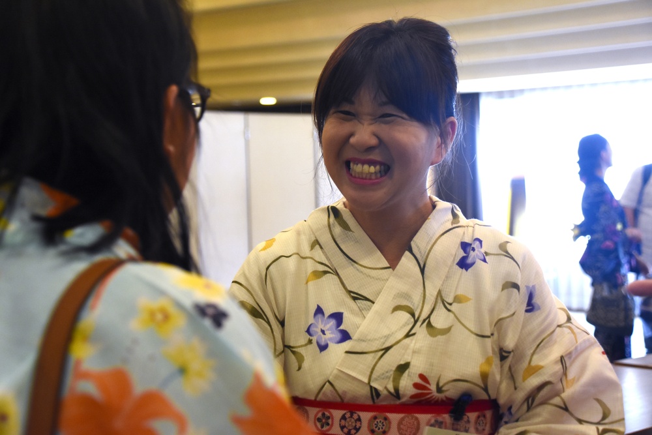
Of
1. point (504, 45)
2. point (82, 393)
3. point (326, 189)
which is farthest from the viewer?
point (504, 45)

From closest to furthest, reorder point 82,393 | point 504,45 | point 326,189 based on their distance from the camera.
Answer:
point 82,393
point 326,189
point 504,45

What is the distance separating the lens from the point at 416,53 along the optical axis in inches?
52.6

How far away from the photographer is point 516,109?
22.6 ft

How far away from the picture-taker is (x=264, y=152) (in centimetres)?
525

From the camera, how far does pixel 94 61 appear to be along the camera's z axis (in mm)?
569

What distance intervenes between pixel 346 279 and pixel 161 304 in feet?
2.87

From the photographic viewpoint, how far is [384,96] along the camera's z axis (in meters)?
1.33

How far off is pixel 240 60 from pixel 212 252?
2.33 m

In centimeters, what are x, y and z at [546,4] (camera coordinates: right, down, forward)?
(163, -158, 452)

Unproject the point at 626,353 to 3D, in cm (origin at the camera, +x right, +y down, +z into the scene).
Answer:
(137, 62, 277)

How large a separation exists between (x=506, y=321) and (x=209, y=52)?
5085 mm

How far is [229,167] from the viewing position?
5062 millimetres

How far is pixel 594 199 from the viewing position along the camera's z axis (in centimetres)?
283

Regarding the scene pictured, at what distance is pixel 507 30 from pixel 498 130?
2.26 metres

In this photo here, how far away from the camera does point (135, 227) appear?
62 cm

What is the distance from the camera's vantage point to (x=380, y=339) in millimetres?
1284

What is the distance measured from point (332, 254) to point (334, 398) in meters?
0.33

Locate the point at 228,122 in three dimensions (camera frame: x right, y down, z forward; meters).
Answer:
(-0.81, -0.79, 5.05)

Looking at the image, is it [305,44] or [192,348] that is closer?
[192,348]

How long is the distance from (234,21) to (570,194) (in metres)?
4.13

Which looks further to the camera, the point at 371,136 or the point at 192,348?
the point at 371,136

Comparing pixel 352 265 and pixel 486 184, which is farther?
pixel 486 184
